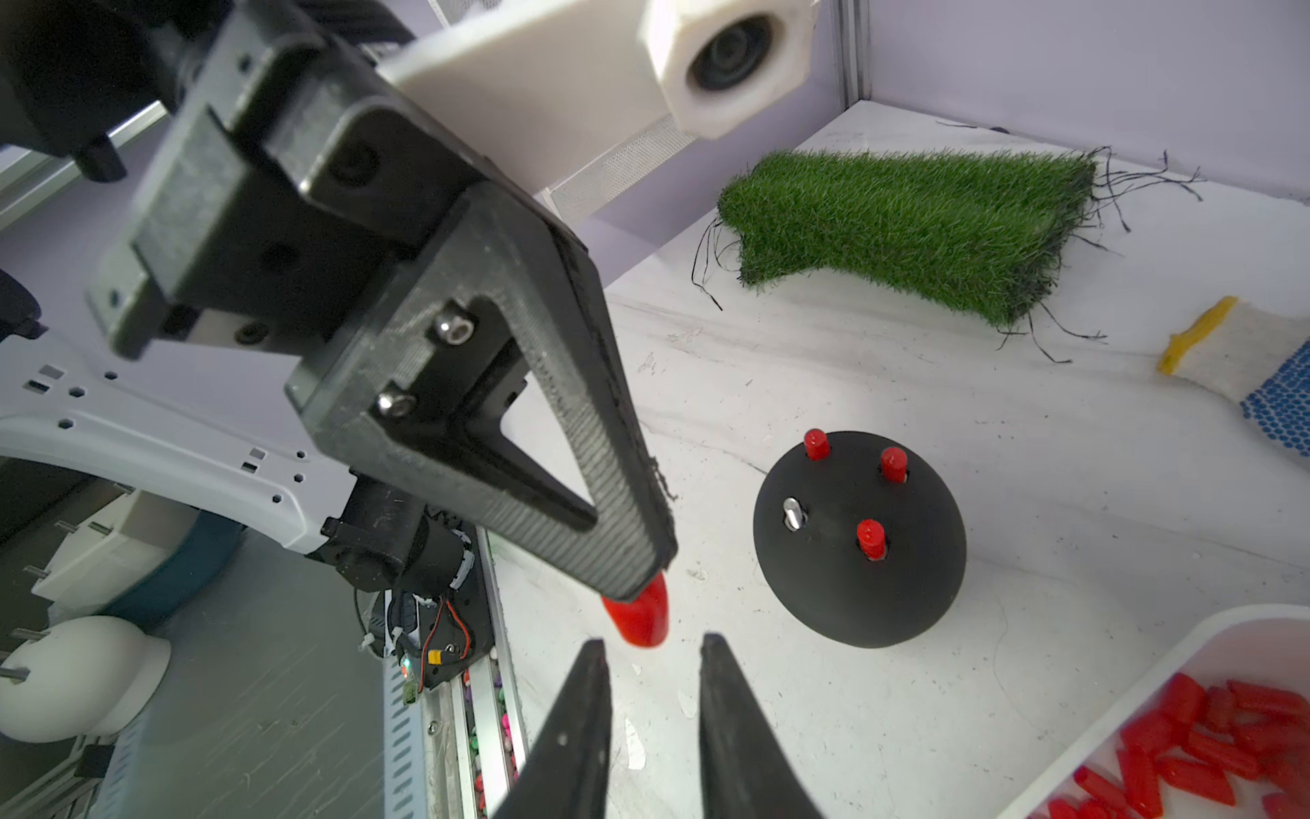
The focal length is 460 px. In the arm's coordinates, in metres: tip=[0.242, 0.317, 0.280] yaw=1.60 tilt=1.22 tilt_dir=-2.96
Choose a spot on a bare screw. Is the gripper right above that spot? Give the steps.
Bare screw: pixel (398, 402)
Going straight down, the gripper lands at: (805, 778)
Offset right in the image ≈ -0.039 m
Offset up in the image ≈ 0.039 m
Image right, in the arm's axes = (cos(yaw), sin(yaw)) = (cos(1.60), sin(1.60)) = (-0.029, 1.000)
Image up, in the arm's axes = (-sin(yaw), cos(yaw)) = (-1.000, -0.029)
Move = offset right × image right + offset up × image up = -0.039 × (-0.029, 1.000) + 0.039 × (-1.000, -0.029) = (-0.038, -0.040) m
New position = tip + move = (0.242, 0.317) + (-0.038, -0.040) = (0.204, 0.277) m
Distance to move = √((-0.038)² + (-0.040)²) = 0.055 m
Lined up (within 0.02 m)? 0.055 ≥ 0.02, so no
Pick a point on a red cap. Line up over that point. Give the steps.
Red cap: pixel (870, 533)
Going straight down, the gripper lands at: (805, 778)
Offset right in the image ≈ 0.063 m
Offset up in the image ≈ 0.078 m
Image right, in the arm's axes = (cos(yaw), sin(yaw)) = (cos(1.60), sin(1.60)) = (-0.029, 1.000)
Image up, in the arm's axes = (-sin(yaw), cos(yaw)) = (-1.000, -0.029)
Move = offset right × image right + offset up × image up = 0.063 × (-0.029, 1.000) + 0.078 × (-1.000, -0.029) = (-0.080, 0.061) m
New position = tip + move = (0.242, 0.317) + (-0.080, 0.061) = (0.162, 0.378) m
Distance to move = √((-0.080)² + 0.061²) = 0.101 m
Lined up already (within 0.02 m)? 0.101 ≥ 0.02, so no
